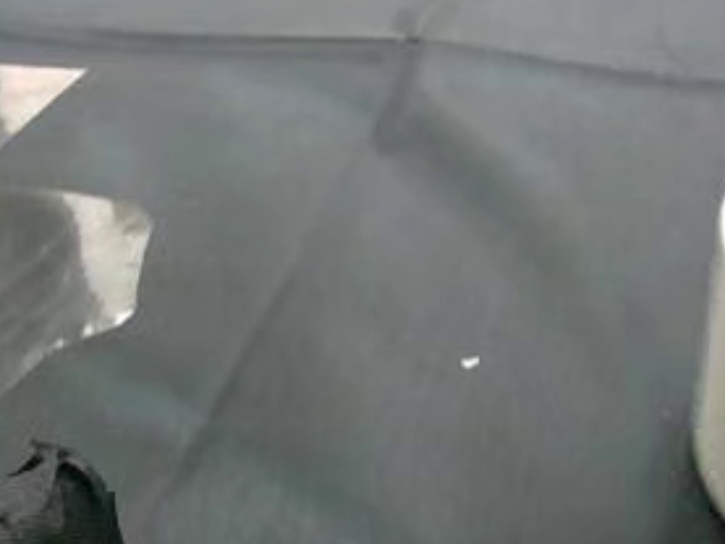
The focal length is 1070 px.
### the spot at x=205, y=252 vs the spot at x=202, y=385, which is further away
The spot at x=205, y=252.

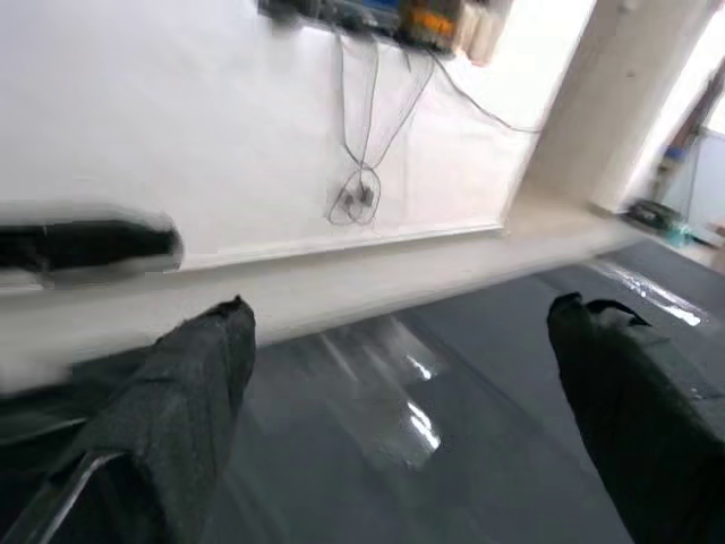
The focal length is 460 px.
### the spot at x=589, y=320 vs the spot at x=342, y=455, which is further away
The spot at x=342, y=455.

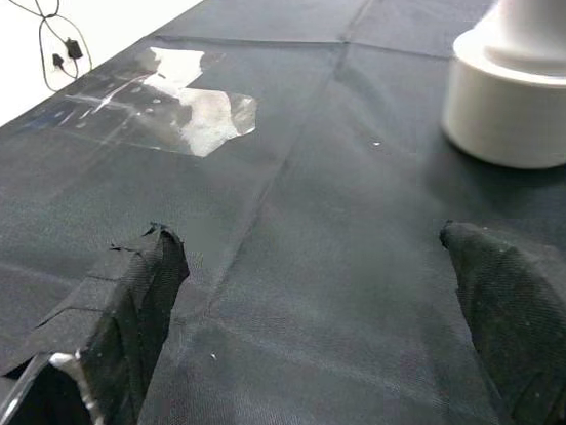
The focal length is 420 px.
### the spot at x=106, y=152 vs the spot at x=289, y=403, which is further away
The spot at x=106, y=152.

